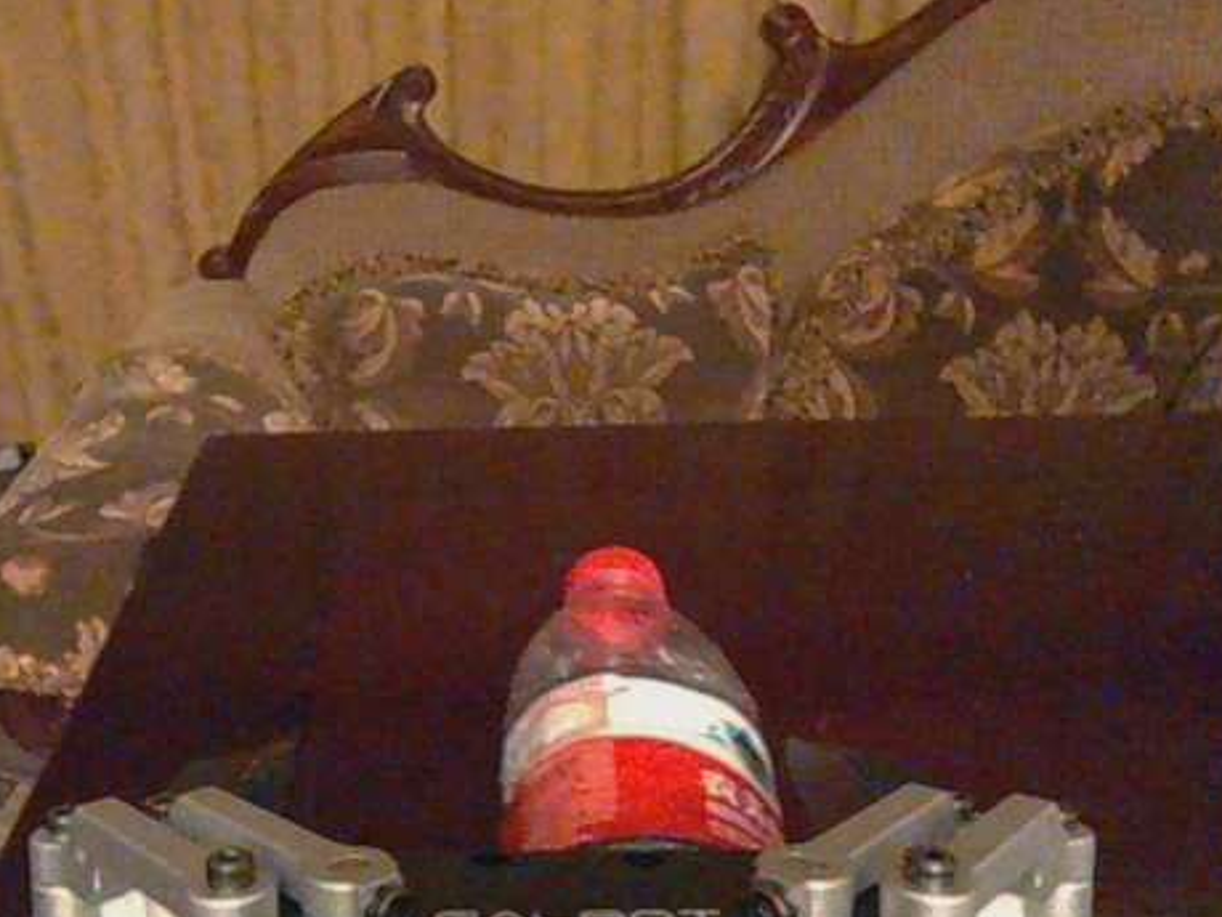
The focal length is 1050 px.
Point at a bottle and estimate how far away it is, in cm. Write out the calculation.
Position in the image: (630, 718)
Endpoints: (512, 700), (751, 698)
Span in the image = √((751 − 512)² + (700 − 698)²) = 239 px
True span ≈ 6.0 cm
Depth = focal length × true span / span in the image = 1050 × 6.0 / 239 = 26.4 cm
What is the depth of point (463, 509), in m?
0.465
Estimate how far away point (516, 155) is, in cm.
211.7
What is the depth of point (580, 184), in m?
2.163
